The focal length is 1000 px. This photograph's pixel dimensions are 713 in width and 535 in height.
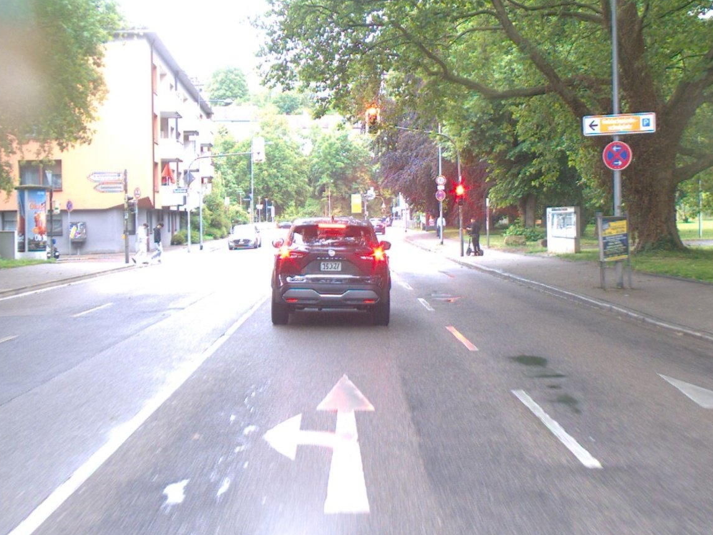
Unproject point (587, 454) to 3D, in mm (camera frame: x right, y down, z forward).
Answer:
(1547, 1188, 6733)

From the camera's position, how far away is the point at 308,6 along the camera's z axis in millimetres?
31639

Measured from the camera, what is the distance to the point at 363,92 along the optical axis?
38.4 meters

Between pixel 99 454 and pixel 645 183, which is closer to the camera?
pixel 99 454

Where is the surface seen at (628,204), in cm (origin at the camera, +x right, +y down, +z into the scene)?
(886, -194, 3243)

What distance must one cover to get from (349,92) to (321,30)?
7326 mm

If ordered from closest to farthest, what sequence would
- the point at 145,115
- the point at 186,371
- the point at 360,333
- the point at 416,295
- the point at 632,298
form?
the point at 186,371
the point at 360,333
the point at 632,298
the point at 416,295
the point at 145,115

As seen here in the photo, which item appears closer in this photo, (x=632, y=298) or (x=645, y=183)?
(x=632, y=298)

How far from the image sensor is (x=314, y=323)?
50.7ft

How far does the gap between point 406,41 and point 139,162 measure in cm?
2596

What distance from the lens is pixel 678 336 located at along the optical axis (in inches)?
552

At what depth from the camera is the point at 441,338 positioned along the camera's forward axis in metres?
13.6

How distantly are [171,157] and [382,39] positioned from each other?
28.4m

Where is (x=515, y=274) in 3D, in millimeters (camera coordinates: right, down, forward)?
(4658, 195, 29267)

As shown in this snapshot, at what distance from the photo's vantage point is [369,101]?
131 ft

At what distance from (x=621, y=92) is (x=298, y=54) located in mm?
12343

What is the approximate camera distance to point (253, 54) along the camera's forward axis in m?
31.6

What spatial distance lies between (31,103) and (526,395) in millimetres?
26824

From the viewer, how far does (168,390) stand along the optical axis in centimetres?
932

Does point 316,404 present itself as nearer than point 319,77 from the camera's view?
Yes

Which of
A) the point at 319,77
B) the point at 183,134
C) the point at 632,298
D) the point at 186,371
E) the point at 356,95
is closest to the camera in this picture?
the point at 186,371

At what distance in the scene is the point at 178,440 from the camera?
7.24m

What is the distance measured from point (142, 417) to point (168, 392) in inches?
47.1
